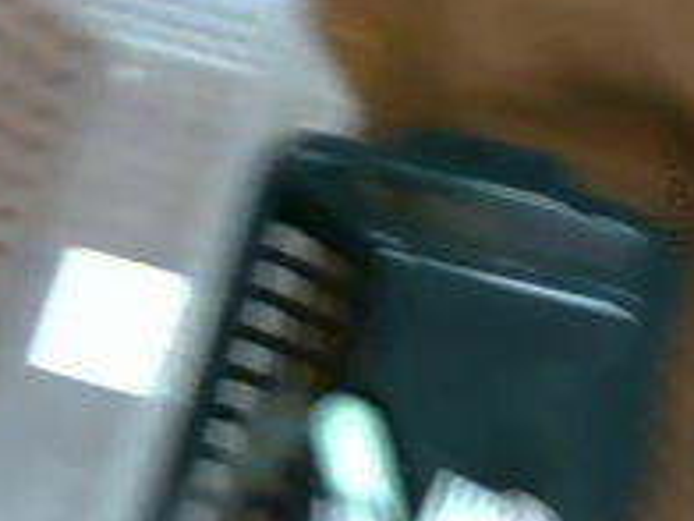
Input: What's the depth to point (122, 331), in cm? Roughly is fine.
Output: About 44 cm.
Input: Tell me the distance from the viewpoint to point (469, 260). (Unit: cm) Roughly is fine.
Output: About 40 cm.
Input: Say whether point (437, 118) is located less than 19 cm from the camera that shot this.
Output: No.
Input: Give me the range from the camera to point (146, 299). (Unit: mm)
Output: About 445 mm.
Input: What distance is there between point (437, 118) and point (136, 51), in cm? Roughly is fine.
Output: About 12 cm.
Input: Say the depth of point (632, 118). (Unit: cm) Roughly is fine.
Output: About 41 cm.
